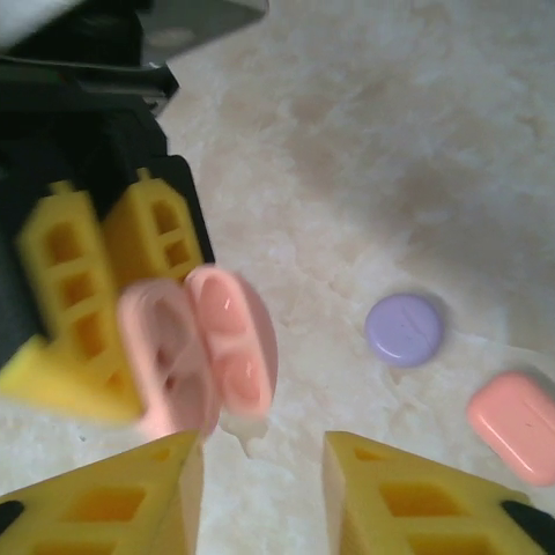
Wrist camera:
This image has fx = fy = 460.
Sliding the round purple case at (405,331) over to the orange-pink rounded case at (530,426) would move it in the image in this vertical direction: down.
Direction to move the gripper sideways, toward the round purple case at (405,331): right.
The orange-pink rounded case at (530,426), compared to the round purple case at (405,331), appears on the right side in the image.
